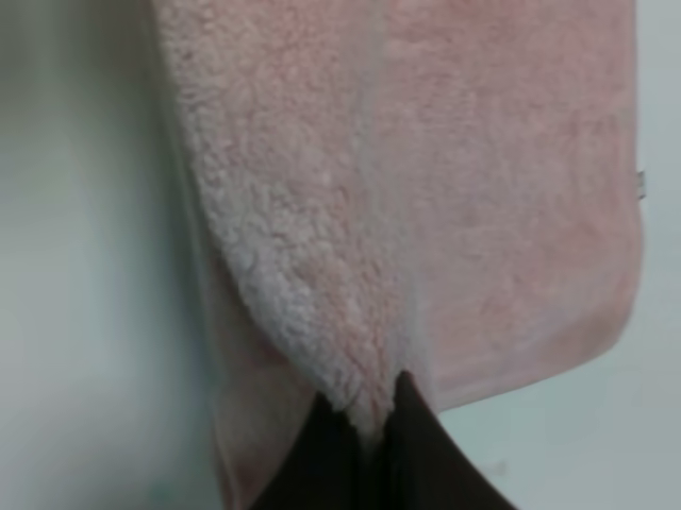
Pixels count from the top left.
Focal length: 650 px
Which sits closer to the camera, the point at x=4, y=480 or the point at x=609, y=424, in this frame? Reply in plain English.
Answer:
The point at x=609, y=424 is closer to the camera.
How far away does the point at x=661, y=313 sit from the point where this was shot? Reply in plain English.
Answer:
Around 28.2 cm.
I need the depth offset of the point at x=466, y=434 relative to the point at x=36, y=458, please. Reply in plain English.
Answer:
The point at x=466, y=434 is farther by 3.9 cm.
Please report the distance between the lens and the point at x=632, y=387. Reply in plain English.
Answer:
Around 28.8 cm.
